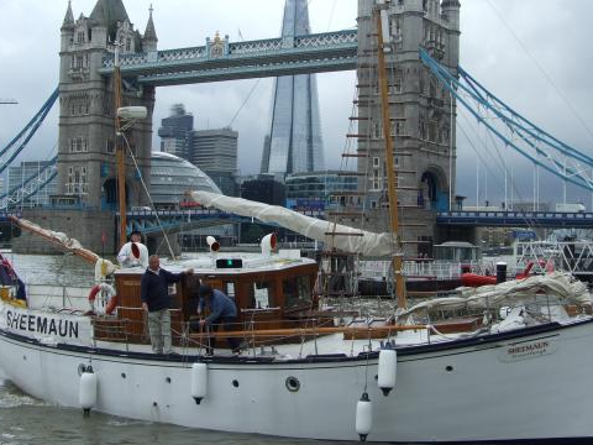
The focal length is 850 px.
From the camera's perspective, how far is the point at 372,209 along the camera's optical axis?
6297 cm

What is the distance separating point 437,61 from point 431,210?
14298mm

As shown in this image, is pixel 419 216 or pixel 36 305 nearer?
pixel 36 305

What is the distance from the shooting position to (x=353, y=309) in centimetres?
1773

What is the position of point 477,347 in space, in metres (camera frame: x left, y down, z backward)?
(-2.59, 1.79, -12.20)

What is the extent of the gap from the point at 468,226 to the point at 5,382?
53.2m

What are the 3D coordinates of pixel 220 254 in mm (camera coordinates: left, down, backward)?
(1398, 578, -15770)

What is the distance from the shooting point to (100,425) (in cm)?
1443

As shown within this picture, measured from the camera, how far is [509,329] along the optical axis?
1240 centimetres

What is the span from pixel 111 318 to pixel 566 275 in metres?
7.89

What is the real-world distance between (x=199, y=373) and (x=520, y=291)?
511cm

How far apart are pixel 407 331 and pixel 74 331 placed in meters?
6.26

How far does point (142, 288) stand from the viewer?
14095mm

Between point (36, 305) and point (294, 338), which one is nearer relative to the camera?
point (294, 338)

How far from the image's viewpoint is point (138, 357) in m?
14.2

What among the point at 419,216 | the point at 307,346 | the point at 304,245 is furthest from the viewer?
the point at 304,245

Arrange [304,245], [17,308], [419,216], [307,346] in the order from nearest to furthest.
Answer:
[307,346], [17,308], [419,216], [304,245]

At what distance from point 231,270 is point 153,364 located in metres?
1.98

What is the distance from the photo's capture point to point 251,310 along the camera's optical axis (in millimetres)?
14193

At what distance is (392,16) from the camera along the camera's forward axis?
69.8 metres

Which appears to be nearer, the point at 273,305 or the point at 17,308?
the point at 273,305

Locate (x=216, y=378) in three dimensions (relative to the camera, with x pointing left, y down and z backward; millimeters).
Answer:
(1246, 2445, -13469)

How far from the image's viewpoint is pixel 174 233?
79513 mm
